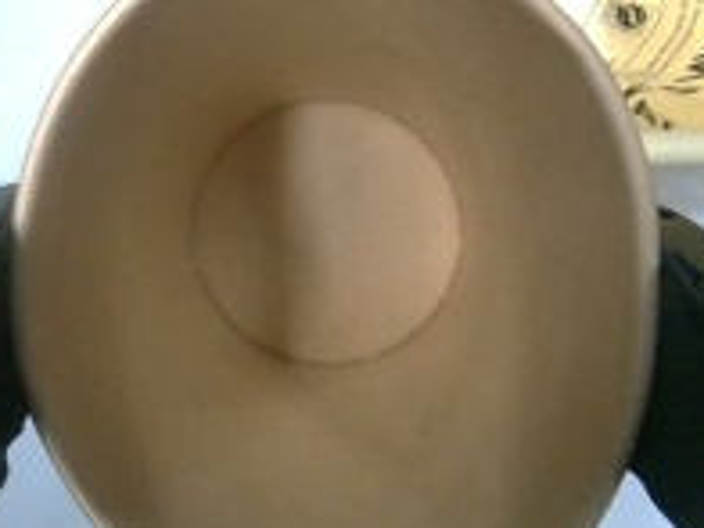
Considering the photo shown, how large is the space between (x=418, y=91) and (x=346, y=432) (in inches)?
2.07

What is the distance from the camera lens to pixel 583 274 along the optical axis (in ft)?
0.309

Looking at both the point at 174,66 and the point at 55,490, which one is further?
the point at 55,490

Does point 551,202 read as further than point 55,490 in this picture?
No

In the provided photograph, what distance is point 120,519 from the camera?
7.9 cm

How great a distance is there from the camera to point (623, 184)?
8.4 centimetres

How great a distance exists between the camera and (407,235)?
0.496 feet

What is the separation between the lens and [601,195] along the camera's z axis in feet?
0.287

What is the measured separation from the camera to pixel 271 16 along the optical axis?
9.0 cm

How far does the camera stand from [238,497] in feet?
0.316

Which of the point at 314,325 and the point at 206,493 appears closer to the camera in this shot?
the point at 206,493

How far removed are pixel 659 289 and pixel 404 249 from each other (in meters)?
0.071

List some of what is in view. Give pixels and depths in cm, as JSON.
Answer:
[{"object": "tan paper cup", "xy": [332, 260], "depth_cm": 15.6}]

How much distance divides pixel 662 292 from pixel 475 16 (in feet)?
0.111

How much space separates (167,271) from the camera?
0.415 ft

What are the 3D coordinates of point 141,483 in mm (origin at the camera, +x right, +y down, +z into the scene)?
(-23, 24, 86)

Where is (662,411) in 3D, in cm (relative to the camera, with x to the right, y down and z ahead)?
(3.0, 1.5, 8.6)

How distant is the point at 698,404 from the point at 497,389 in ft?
0.100
